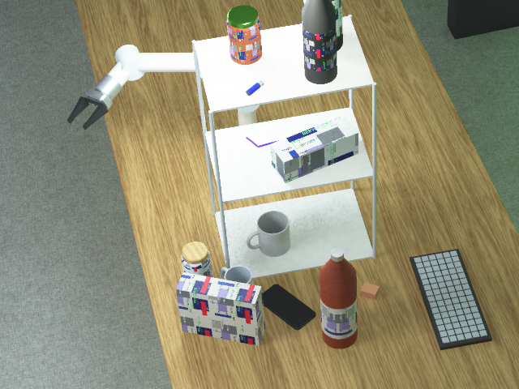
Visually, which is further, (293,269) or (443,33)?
(443,33)

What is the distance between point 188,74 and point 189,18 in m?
0.264

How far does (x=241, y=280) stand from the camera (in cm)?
366.1

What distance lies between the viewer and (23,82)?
5.328 metres

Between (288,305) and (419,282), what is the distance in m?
0.340

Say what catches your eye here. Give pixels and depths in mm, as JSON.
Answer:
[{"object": "block", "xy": [370, 291], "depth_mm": 3644}, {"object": "mug", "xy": [272, 234], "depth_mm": 3700}]

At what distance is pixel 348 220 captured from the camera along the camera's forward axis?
3837 mm

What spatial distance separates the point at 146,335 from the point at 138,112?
0.735 meters

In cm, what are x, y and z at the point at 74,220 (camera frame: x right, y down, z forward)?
(-62.0, 8.8, 482.9)

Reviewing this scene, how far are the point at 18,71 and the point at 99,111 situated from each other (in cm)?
168.7

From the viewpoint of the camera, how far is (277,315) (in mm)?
3629

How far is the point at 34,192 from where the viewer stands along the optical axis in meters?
4.932

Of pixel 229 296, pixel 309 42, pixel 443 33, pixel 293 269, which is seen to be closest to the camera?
pixel 309 42

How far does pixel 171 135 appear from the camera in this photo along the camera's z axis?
4108 mm

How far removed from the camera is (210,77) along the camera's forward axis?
335.7 centimetres

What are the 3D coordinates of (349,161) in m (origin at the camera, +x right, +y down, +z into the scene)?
(0.223, -0.081, 3.564)

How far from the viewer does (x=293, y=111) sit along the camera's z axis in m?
4.148
